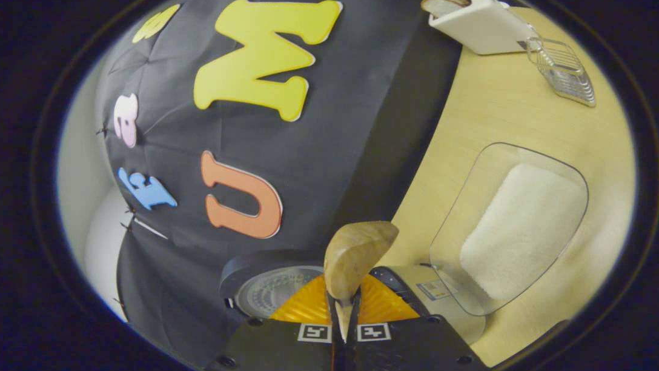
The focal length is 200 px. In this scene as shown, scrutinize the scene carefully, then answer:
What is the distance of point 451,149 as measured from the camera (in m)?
0.394

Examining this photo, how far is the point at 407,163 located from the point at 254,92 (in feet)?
1.460

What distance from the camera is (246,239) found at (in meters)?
0.647

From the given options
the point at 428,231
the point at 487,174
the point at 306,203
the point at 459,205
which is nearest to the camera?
the point at 487,174

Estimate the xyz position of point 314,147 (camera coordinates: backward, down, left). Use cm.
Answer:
(-48.3, -10.7, 3.6)

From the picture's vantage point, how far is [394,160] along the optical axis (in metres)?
0.509

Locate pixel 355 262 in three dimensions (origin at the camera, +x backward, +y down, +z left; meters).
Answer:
(-0.095, 0.045, -0.013)

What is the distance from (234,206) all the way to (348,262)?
57.5cm

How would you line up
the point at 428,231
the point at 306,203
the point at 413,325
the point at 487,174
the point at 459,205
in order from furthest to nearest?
1. the point at 306,203
2. the point at 428,231
3. the point at 459,205
4. the point at 487,174
5. the point at 413,325

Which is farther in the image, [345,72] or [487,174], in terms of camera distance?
[345,72]

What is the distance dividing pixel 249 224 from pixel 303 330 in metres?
0.611

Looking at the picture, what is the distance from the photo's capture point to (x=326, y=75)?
0.383 metres

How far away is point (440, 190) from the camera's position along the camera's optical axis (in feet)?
1.362

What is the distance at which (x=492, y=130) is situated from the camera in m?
0.273

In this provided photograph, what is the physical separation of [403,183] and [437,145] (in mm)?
165

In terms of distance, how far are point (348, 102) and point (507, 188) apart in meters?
0.377

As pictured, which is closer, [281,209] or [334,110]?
[334,110]

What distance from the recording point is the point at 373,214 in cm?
61.0

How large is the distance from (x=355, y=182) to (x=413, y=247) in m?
0.251

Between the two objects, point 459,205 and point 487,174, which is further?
point 459,205

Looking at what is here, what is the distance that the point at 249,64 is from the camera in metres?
0.350

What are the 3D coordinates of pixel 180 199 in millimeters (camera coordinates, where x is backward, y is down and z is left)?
(-560, 44, 529)

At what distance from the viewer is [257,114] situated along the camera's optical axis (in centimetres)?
43.0
